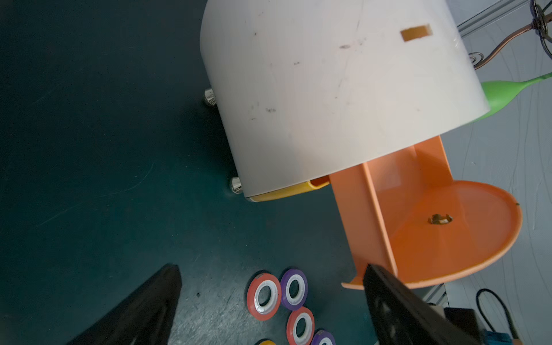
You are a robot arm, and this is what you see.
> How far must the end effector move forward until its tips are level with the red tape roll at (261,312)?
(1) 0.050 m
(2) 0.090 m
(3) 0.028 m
2
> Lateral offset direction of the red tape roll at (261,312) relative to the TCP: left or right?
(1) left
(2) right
1
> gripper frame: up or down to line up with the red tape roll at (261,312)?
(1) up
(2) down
2
